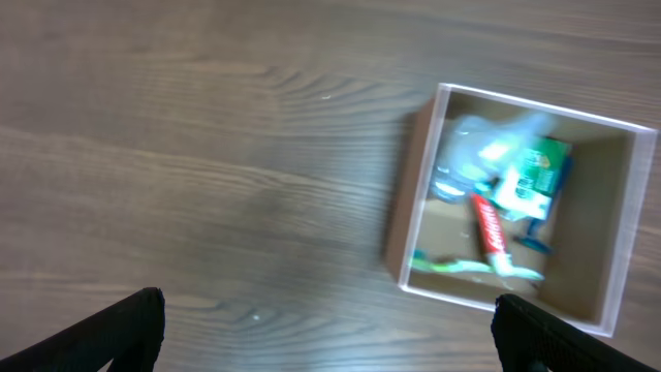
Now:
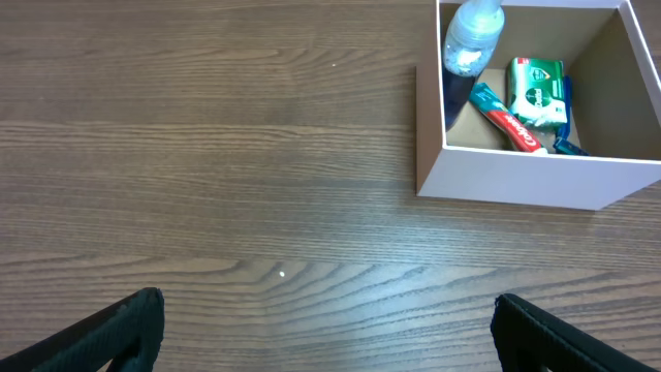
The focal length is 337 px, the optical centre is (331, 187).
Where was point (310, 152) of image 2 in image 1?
[290, 204]
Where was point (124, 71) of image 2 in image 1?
[95, 72]
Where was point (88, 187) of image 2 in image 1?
[77, 213]
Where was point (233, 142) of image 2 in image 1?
[216, 182]
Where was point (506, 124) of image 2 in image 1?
[482, 212]
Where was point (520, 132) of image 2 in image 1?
[490, 227]
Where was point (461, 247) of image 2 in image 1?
[409, 314]
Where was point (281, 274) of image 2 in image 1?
[255, 317]
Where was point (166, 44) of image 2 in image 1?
[139, 39]
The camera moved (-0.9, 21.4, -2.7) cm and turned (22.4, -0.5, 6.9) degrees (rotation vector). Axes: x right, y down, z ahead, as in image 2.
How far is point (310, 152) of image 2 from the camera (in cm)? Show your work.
Same point in image 1: (290, 204)
Lens distortion: small
Corrected for the turn = (290, 204) rotated by (-22.4, 0.5, -6.9) degrees = (300, 351)
Disparity in y = 351 − 152 = 199 px
Pixels from centre = 351 − 187 = 164 px
Depth = (focal length × move down − pixels from centre × move ahead) / disparity = (337 × 21.4 − 164 × (-2.7)) / 199 = (7211.8 − (-442.8)) / 199 = 7654.6 / 199 = 38.5 cm
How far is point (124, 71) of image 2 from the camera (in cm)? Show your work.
Same point in image 1: (95, 72)
Lens distortion: small
Corrected for the turn = (95, 72) rotated by (-22.4, 0.5, -6.9) degrees = (104, 235)
Disparity in y = 235 − 71 = 164 px
Pixels from centre = 235 − 187 = 48 px
Depth = (focal length × move down − pixels from centre × move ahead) / disparity = (337 × 21.4 − 48 × (-2.7)) / 164 = (7211.8 − (-129.6)) / 164 = 7341.4 / 164 = 44.8 cm
